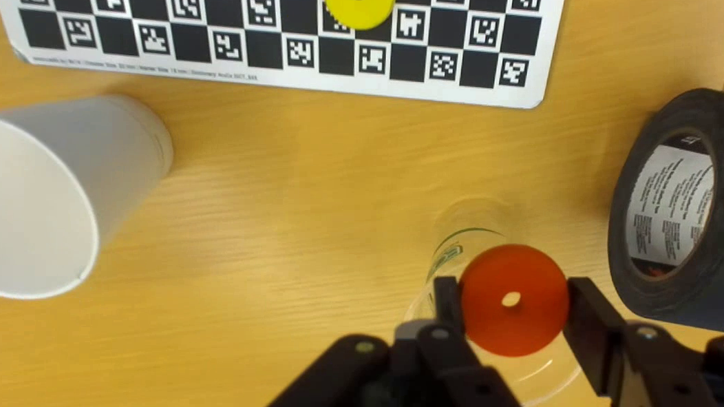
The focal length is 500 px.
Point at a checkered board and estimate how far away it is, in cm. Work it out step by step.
Position in the image: (458, 49)
Endpoints: (14, 48), (552, 48)
Apparent size = 552 - 14 = 538 px
Actual size: about 29.9 cm
Depth = focal length * actual size / apparent size = 500 * 29.9 / 538 = 27.8 cm
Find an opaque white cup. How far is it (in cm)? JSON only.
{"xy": [76, 155], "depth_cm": 22.2}
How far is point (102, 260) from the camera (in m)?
0.35
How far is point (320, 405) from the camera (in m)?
0.10
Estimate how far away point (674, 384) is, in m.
0.10
